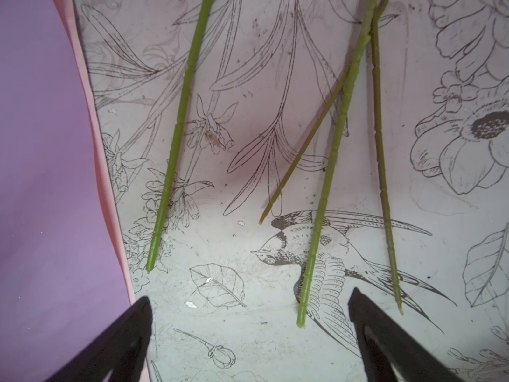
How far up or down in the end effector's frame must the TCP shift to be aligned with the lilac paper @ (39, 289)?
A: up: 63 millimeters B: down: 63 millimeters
B
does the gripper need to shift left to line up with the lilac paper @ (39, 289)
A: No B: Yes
B
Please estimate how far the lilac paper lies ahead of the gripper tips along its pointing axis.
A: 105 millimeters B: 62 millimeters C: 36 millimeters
B
